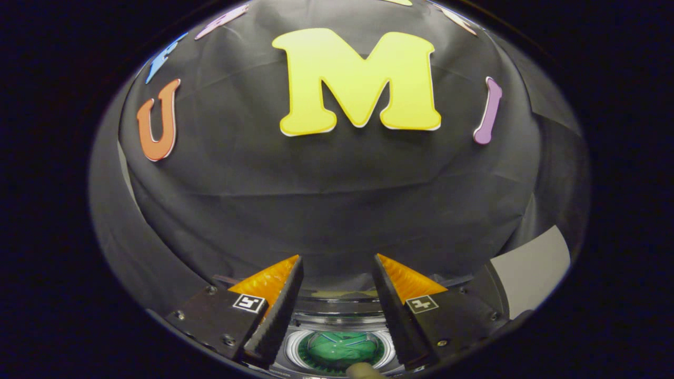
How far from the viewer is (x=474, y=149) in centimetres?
38.8

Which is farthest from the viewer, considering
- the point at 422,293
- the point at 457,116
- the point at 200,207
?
the point at 200,207

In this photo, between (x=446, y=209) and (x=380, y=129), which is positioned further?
(x=446, y=209)

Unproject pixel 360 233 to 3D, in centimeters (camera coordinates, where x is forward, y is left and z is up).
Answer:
(52.7, -6.1, -15.7)

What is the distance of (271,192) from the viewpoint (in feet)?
1.345

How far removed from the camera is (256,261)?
0.609 meters

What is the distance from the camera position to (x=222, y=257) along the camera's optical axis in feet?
1.923

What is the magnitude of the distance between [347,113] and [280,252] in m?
0.571

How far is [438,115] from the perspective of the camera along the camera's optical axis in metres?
0.314

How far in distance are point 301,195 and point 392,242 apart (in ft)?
1.262

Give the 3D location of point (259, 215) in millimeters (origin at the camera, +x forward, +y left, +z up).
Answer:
(450, 241, -80)

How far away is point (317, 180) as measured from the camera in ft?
1.324

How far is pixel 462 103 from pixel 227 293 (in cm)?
56.3

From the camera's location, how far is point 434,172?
0.422m

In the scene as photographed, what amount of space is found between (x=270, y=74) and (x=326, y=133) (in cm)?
20.6

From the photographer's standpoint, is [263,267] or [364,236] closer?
[364,236]

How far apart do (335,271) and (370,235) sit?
0.311m

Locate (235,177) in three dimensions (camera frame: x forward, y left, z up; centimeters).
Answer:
(37.4, 27.5, 4.0)

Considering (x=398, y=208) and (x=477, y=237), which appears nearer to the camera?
(x=398, y=208)

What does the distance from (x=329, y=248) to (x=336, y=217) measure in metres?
0.175

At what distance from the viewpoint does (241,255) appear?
578 millimetres

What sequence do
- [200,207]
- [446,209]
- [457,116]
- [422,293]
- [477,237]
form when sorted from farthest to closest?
[477,237], [446,209], [200,207], [457,116], [422,293]

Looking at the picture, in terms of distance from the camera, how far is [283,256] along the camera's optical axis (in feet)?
1.924
